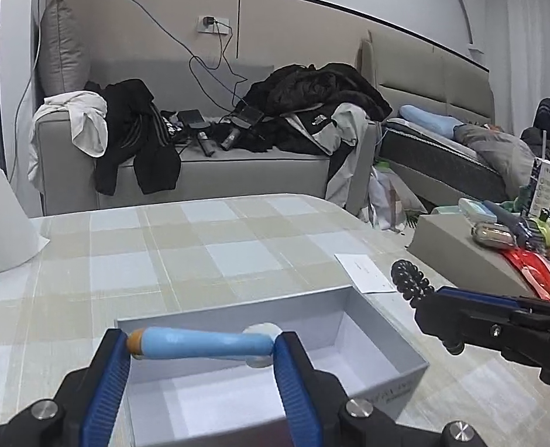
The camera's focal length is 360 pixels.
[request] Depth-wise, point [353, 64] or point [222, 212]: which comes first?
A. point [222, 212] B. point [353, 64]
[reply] A.
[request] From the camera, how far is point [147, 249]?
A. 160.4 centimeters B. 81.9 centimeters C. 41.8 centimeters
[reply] C.
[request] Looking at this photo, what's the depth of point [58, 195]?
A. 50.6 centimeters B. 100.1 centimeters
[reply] B.
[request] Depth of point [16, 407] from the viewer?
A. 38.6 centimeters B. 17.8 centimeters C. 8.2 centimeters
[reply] B.
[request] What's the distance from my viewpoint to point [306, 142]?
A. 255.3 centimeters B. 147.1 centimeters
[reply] B.
